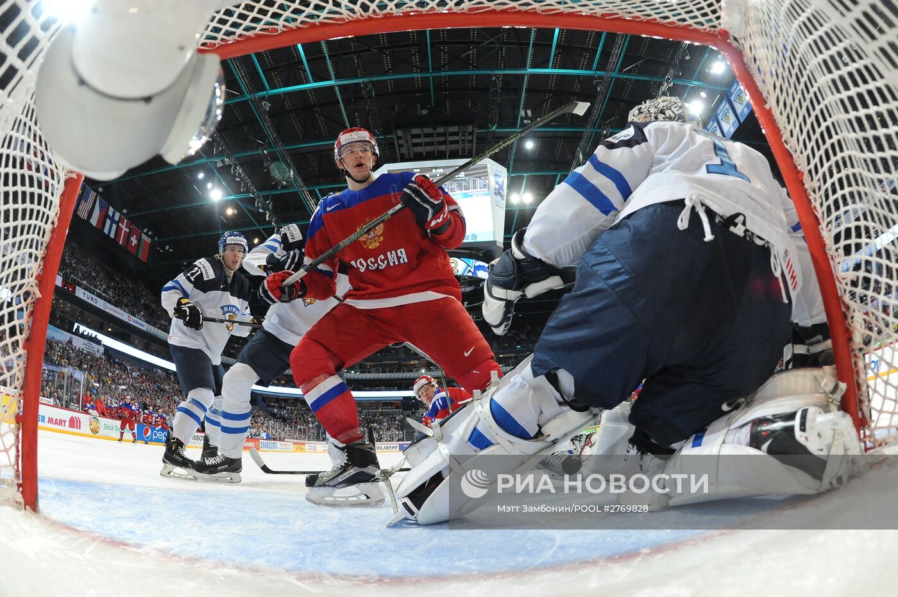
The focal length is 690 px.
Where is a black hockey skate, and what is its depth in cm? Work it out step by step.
Location: (348, 479)
Edge pixels: (308, 500), (379, 464)
Span in pixels = sqrt((379 - 308)^2 + (500 - 464)^2) = 80 px
Physical span ≈ 28.1 cm
Distance from the camera = focal length * physical span / span in pixels = 690 * 28.1 / 80 = 242.4 cm
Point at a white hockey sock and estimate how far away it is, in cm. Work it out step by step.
Location: (235, 408)
Edge pixels: (230, 457), (242, 363)
Span in pixels = sqrt((242 - 230)^2 + (457 - 363)^2) = 95 px
Physical span ≈ 49.1 cm
Distance from the camera = focal length * physical span / span in pixels = 690 * 49.1 / 95 = 356.6 cm
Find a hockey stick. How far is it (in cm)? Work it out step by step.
Location: (437, 182)
Edge pixels: (281, 285), (585, 101)
Span in pixels = sqrt((585 - 281)^2 + (285 - 101)^2) = 355 px
Physical span ≈ 148.9 cm
Distance from the camera = focal length * physical span / span in pixels = 690 * 148.9 / 355 = 289.4 cm
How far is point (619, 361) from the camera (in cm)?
165.1
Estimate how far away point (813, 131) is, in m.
1.749
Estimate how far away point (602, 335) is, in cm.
165.5
